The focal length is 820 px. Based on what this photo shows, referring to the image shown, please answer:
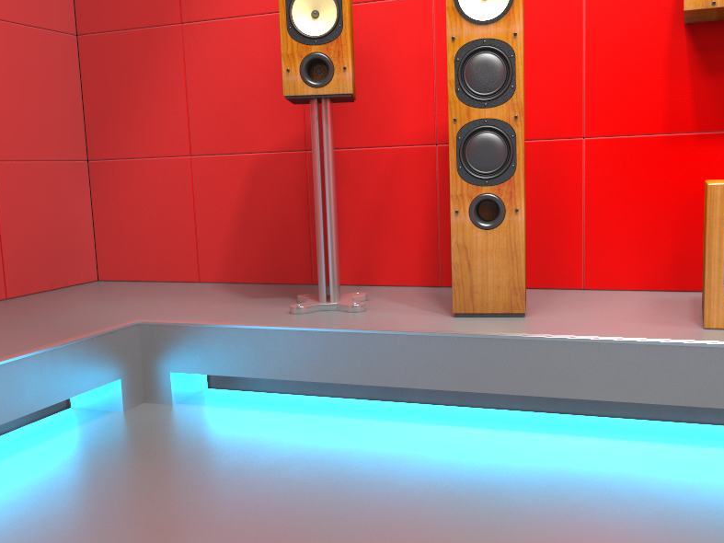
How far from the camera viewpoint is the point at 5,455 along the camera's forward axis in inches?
80.4

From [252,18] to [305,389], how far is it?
1427 mm

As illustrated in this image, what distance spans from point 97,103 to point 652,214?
7.21 ft

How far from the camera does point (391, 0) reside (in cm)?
284

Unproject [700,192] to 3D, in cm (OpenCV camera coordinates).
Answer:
(106, -25, 254)

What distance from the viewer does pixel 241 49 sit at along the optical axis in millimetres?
3076

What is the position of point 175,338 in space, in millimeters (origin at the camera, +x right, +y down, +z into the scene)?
(-547, 196, 2398)

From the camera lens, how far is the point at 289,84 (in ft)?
7.85

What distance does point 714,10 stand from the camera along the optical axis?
230cm

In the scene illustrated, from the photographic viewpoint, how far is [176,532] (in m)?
1.55

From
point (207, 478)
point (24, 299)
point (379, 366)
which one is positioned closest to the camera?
point (207, 478)

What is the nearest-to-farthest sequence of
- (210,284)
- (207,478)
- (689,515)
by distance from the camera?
(689,515)
(207,478)
(210,284)

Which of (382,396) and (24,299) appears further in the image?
(24,299)

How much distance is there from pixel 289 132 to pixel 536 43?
3.11 ft

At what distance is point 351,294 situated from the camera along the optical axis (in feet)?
8.70

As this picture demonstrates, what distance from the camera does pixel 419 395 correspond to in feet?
7.70

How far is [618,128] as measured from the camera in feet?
8.57

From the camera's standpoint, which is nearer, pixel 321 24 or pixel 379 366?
pixel 379 366

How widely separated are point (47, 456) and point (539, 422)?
1.25 meters

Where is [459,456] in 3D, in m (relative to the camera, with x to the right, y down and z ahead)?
(0.23, 0.43, 1.90)

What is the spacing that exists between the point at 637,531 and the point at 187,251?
7.35ft

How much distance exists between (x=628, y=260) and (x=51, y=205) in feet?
7.12

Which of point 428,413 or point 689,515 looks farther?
point 428,413
